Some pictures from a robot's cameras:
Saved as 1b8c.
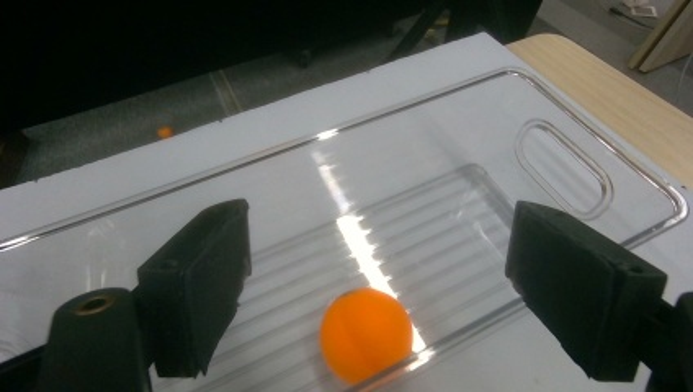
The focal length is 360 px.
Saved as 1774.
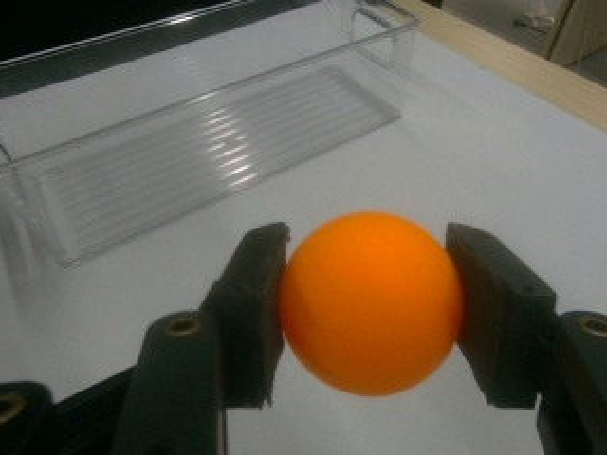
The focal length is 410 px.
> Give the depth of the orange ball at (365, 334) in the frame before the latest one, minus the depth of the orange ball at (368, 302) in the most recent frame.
6.8cm.
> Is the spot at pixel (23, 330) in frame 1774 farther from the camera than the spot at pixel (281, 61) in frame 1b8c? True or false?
False.
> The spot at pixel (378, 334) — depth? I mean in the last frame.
7.4cm.
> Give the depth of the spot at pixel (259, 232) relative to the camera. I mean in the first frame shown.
20.7cm.
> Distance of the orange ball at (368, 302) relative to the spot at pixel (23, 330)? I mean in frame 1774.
21.2cm.
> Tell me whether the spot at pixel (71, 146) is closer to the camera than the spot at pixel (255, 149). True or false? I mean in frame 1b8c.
False.
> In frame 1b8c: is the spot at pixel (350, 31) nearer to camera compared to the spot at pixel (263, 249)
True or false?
False.
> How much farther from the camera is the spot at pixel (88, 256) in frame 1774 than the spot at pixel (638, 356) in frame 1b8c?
17.7cm.
